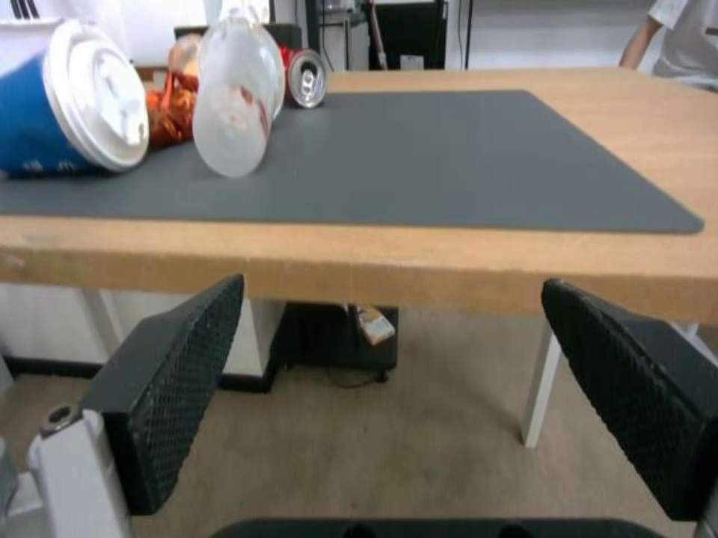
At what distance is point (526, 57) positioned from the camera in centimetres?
254.4

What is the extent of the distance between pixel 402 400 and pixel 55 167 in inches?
38.17

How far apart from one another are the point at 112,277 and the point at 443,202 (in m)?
0.199

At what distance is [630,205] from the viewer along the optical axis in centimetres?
20.6

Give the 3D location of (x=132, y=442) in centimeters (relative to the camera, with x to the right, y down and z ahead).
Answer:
(-4.1, 2.3, 6.5)

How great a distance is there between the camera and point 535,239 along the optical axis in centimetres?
18.4

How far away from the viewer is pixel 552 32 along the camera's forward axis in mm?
2476

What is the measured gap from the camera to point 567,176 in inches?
9.63

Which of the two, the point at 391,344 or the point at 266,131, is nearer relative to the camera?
the point at 266,131

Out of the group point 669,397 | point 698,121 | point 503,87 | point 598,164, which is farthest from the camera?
point 503,87

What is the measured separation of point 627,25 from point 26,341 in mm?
3430

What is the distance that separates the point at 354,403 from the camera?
1107 millimetres

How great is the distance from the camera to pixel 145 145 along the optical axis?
32.4 cm

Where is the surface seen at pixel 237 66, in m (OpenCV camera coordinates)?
(-0.101, -0.127, 0.296)

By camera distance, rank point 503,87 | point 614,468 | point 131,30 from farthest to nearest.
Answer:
1. point 614,468
2. point 131,30
3. point 503,87

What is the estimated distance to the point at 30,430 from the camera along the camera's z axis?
106.9 cm

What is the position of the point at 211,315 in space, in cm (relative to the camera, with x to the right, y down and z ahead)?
(-3.8, 0.8, 9.1)

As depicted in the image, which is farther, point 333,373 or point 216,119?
point 333,373

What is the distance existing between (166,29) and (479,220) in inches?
31.45

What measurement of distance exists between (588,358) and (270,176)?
0.234m

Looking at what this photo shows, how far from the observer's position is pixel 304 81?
1.535 ft

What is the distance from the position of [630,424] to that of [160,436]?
0.344ft

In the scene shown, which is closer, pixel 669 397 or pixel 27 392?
pixel 669 397
